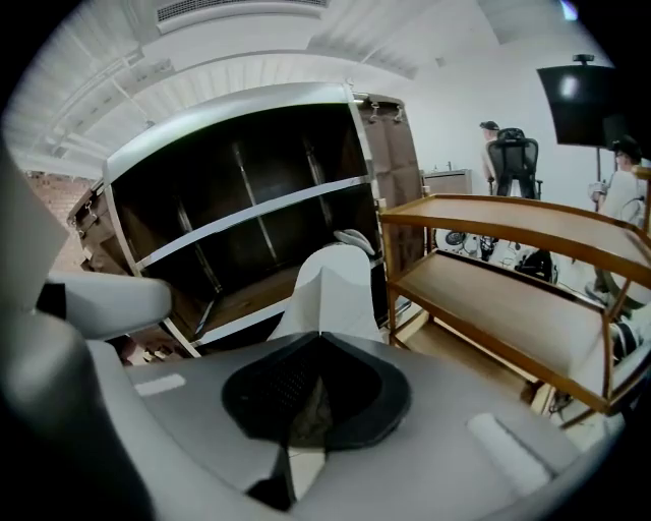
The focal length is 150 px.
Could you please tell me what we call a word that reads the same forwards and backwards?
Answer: A palindrome
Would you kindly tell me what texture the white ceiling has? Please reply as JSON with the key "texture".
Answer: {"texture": "ribbed"}
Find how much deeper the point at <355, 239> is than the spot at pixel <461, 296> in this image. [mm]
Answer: 260
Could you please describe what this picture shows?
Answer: A wide-angle view past pale grey robot parts shows a large dark open case with metal edges, a wooden-framed shelf cart, and people near a black screen in a white room.
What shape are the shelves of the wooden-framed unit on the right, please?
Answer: Roughly rectangular
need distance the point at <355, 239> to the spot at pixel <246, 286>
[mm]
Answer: 528
